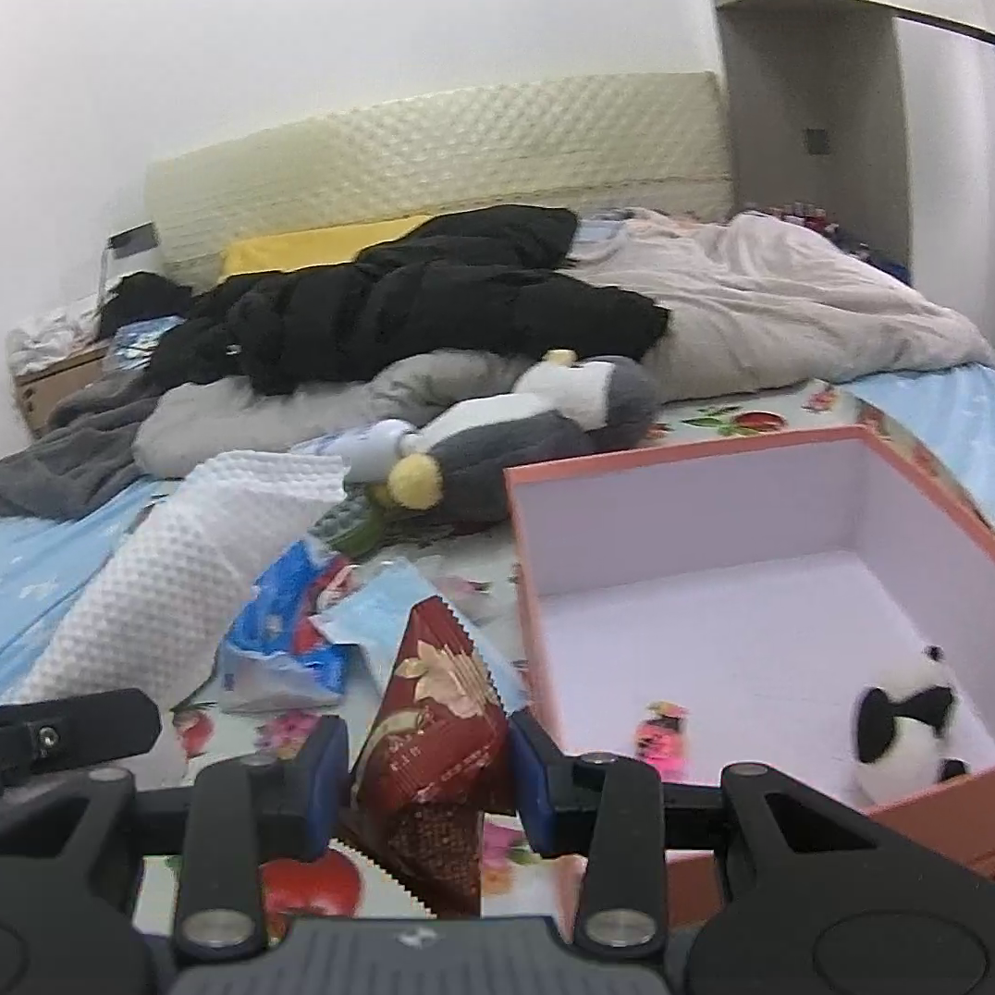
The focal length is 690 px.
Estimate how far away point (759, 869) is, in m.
0.067
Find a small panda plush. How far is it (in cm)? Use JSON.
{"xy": [901, 722], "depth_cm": 30.0}
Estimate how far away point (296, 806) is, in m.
0.100
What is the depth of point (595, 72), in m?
1.660
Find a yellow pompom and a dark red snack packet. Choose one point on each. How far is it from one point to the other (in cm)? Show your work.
Yellow pompom: at (412, 485), depth ≈ 59.9 cm
Dark red snack packet: at (434, 760), depth ≈ 13.1 cm
Offset across the image ≈ 11.5 cm
Depth offset = 59.9 - 13.1 = 46.8 cm
Distance = √(offset across the image² + depth offset²) = √(11.5² + 46.8²) = 48.2 cm
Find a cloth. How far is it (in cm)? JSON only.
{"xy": [202, 422], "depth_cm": 93.4}
